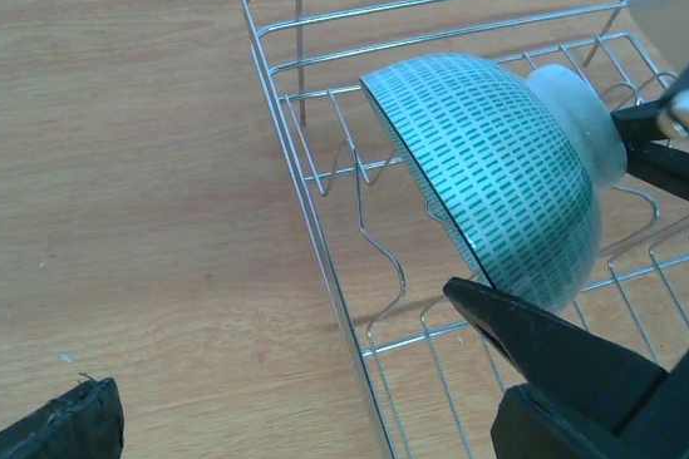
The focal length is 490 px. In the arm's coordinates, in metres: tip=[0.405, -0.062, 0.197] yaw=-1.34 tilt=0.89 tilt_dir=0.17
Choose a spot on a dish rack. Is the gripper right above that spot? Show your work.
Dish rack: at (432, 381)
Where the gripper would land: (281, 446)
Error right in the picture: about 0.085 m
Error up in the picture: about 0.035 m
Picture right, in the arm's axes = (cos(yaw), sin(yaw)) = (cos(-1.34), sin(-1.34)) = (0.229, -0.973)
Picture up, in the arm's axes = (-sin(yaw), cos(yaw)) = (0.973, 0.229)
Move = error right * picture right + error up * picture up = 0.085 * (0.229, -0.973) + 0.035 * (0.973, 0.229) = (0.054, -0.075) m
Target = tip + move = (0.405, -0.062) + (0.054, -0.075) = (0.459, -0.137) m
Distance to move = sqrt(0.054^2 + (-0.075)^2) = 0.092 m
Lined up (within 0.02 m)? 0.092 >= 0.02, so no
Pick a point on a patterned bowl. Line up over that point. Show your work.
Patterned bowl: at (493, 159)
Where the gripper would land: (281, 446)
Error right in the picture: about 0.050 m
Error up in the picture: about 0.066 m
Picture right, in the arm's axes = (cos(yaw), sin(yaw)) = (cos(-1.34), sin(-1.34)) = (0.229, -0.973)
Picture up, in the arm's axes = (-sin(yaw), cos(yaw)) = (0.973, 0.229)
Move = error right * picture right + error up * picture up = 0.050 * (0.229, -0.973) + 0.066 * (0.973, 0.229) = (0.076, -0.034) m
Target = tip + move = (0.405, -0.062) + (0.076, -0.034) = (0.481, -0.096) m
Distance to move = sqrt(0.076^2 + (-0.034)^2) = 0.083 m
Lined up to begin with (within 0.02 m)? 0.083 >= 0.02, so no
